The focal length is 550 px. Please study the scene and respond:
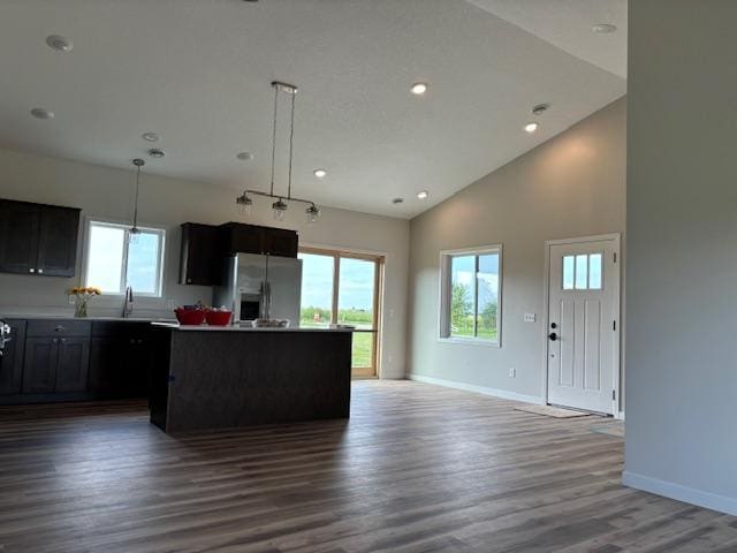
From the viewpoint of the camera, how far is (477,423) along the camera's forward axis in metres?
5.50

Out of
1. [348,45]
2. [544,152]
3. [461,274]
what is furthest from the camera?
[461,274]

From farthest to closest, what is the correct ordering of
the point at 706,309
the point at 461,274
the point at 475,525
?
the point at 461,274
the point at 706,309
the point at 475,525

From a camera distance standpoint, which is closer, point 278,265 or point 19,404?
point 19,404

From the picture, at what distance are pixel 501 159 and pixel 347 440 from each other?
460cm

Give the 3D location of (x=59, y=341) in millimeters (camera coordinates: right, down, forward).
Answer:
(-3251, 684, 5816)

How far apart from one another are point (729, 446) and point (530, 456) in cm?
144

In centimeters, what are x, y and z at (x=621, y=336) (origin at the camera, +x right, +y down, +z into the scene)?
(278, 66, 608)

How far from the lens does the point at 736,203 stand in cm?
319

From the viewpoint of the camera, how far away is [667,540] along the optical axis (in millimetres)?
2691

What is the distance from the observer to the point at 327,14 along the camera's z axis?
175 inches

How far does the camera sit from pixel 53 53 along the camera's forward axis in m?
4.56

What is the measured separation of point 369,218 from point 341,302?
1.43m

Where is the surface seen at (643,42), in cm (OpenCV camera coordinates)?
(183, -156, 369)

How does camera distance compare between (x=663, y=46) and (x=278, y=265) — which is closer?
(x=663, y=46)

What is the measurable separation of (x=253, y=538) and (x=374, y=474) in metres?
1.24

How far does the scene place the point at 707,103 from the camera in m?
3.35

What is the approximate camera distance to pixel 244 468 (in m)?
3.66

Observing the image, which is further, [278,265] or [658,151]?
[278,265]

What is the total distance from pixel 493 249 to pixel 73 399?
5523 mm

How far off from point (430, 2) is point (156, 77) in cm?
252

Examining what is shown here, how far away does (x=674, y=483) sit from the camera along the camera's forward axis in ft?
11.0

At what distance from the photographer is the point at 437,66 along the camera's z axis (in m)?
5.29
